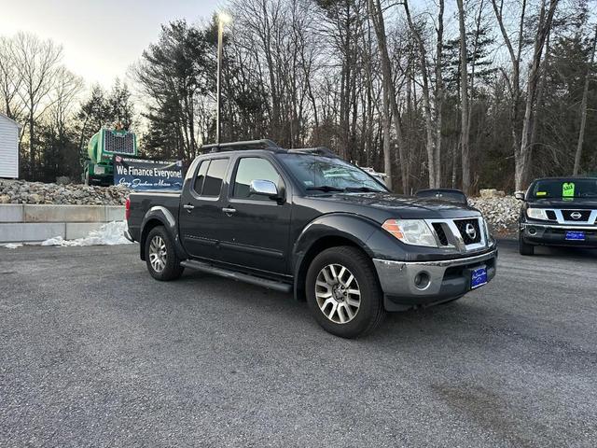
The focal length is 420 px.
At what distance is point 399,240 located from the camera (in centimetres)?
343

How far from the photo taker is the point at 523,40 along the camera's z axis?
20.2m

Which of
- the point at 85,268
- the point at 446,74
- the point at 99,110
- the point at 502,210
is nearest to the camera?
the point at 85,268

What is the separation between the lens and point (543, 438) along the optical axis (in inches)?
89.8

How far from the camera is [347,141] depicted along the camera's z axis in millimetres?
28422

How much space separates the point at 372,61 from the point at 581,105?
12.9 meters

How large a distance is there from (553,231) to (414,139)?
24.8 metres

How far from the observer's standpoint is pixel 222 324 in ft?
13.6

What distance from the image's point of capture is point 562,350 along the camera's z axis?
355 cm

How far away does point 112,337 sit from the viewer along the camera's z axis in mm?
3750

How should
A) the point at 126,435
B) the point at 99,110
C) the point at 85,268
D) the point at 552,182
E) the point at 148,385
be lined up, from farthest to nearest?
1. the point at 99,110
2. the point at 552,182
3. the point at 85,268
4. the point at 148,385
5. the point at 126,435

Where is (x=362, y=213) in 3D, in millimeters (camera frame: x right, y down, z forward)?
(562, -94, 3664)

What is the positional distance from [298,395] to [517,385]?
1.54 metres

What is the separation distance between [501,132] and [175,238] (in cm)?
3131

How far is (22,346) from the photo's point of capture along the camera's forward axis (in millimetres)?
3516

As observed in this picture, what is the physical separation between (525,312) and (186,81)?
3525 centimetres

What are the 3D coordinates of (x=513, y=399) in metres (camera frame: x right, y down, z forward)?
(1.40, 1.14, 2.71)

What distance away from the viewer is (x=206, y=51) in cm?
3447

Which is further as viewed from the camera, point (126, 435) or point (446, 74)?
point (446, 74)

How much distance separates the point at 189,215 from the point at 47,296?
2.00 m

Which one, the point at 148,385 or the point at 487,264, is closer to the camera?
the point at 148,385

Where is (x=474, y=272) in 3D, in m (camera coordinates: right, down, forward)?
(1.57, 0.43, 3.71)

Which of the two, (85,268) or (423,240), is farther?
(85,268)
